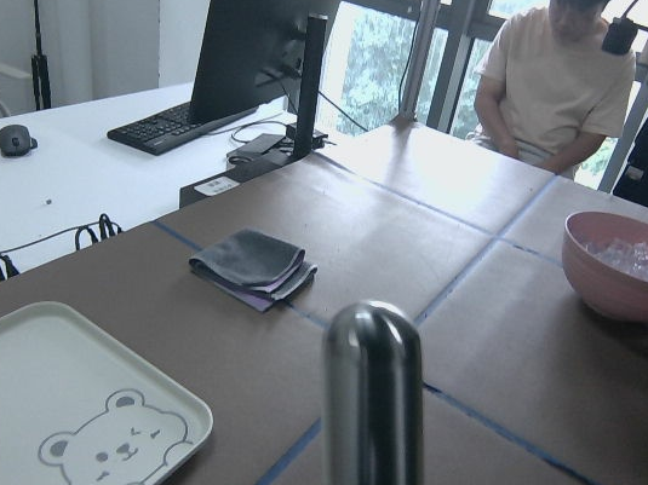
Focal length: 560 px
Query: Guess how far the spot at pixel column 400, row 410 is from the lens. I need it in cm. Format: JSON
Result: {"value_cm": 11.5}
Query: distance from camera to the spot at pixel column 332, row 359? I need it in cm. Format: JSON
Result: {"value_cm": 12.1}
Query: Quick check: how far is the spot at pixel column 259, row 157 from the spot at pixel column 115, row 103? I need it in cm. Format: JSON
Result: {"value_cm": 53.1}
